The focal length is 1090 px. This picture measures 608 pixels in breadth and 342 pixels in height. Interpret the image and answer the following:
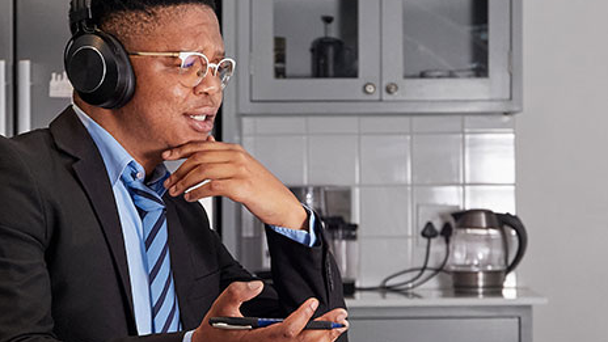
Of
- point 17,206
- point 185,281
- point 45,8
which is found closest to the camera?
point 17,206

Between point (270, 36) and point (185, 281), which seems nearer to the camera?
point (185, 281)

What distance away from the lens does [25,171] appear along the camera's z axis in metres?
1.44

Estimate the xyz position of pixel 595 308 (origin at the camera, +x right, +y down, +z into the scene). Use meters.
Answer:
(0.98, 0.46, 3.64)

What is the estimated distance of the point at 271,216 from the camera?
1.63 m

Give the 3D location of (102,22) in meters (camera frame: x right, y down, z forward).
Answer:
(-0.30, -0.22, 1.61)

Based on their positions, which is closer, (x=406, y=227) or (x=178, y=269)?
(x=178, y=269)

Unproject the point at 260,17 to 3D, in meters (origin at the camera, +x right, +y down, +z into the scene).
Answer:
(-0.13, -0.46, 3.25)

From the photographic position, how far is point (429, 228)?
350 cm

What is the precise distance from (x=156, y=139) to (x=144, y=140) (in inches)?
0.8

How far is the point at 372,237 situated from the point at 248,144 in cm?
51

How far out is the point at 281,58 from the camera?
10.7ft

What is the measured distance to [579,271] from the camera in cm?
363

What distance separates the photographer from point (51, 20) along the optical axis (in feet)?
10.1

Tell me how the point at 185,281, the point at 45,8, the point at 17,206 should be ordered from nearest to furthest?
the point at 17,206, the point at 185,281, the point at 45,8

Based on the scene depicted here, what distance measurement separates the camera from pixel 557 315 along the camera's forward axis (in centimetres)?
363

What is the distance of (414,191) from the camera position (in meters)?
3.58

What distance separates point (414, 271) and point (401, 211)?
20 centimetres

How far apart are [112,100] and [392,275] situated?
2137mm

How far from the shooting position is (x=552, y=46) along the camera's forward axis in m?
3.60

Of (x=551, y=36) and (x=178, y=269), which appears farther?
(x=551, y=36)

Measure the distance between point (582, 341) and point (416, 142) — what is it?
873mm

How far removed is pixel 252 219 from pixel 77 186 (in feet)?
6.77
